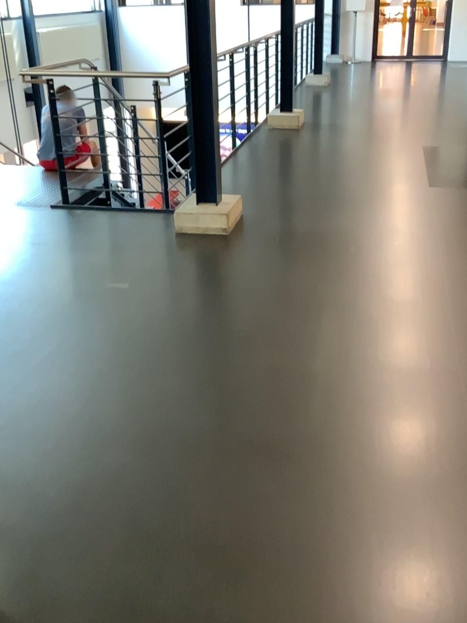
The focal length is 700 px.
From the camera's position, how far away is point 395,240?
444 cm

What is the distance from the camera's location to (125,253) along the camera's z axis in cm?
439

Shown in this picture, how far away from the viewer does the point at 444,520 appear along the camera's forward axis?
2.13 metres

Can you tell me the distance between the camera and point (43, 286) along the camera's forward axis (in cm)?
394

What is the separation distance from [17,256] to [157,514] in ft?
8.66

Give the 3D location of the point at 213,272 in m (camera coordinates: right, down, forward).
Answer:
(-0.12, -0.22, 4.06)

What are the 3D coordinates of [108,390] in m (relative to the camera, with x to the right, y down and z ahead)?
(-0.51, 0.33, 2.90)

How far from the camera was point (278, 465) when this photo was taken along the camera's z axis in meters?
2.42

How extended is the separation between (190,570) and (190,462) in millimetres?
498

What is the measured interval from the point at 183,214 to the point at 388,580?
131 inches

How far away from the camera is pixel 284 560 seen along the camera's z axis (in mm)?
2021

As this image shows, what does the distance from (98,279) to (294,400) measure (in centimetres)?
167

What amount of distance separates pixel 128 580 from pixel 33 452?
733 mm

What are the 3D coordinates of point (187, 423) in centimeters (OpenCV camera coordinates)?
(-18, 43, 267)

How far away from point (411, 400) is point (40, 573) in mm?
1530

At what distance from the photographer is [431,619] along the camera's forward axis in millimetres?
1802

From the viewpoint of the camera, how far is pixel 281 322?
3449mm

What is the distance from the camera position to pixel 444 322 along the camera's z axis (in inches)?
134
